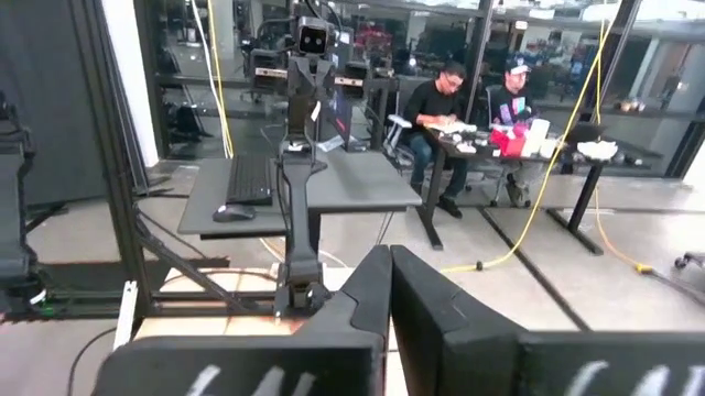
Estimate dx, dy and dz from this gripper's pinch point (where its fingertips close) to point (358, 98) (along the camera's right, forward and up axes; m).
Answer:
(-0.013, 0.542, 0.201)

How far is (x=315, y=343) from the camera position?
1.38 inches

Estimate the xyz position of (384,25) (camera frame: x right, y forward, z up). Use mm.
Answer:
(253, 3567, 1735)

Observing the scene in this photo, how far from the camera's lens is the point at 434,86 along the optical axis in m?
3.25

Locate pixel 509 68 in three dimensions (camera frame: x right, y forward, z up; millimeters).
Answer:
(1623, 3853, 1411)

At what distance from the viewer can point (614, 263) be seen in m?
2.90

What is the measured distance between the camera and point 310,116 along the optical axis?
2.544 ft

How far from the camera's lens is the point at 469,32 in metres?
3.71

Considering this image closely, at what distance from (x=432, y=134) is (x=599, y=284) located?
167.4 centimetres

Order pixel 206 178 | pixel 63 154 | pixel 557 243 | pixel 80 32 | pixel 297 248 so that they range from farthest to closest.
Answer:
pixel 557 243, pixel 63 154, pixel 206 178, pixel 297 248, pixel 80 32

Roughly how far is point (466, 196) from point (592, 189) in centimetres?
111.0

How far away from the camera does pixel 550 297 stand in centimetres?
243.6

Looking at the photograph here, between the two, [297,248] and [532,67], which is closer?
[297,248]

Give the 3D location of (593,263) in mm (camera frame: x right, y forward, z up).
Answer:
(1893, 2874, -527)

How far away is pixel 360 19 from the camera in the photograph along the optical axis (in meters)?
3.51

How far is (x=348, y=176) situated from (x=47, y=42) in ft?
8.64

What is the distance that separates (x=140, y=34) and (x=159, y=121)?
83.2 cm

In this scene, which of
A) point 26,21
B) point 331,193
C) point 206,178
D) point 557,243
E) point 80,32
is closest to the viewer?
point 80,32

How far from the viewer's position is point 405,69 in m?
3.67

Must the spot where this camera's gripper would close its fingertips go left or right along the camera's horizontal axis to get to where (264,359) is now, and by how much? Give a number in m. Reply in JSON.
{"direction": "left", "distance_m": 0.020}

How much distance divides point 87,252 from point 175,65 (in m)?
2.04

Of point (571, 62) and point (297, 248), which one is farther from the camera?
point (571, 62)

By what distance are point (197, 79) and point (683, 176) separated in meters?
6.21

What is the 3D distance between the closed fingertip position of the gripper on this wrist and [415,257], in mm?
16

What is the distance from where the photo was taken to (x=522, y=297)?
240.7 centimetres

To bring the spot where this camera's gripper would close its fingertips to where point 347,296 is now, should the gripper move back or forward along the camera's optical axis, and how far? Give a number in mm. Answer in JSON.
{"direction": "back", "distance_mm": 38}

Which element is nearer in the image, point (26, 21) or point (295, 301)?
point (295, 301)
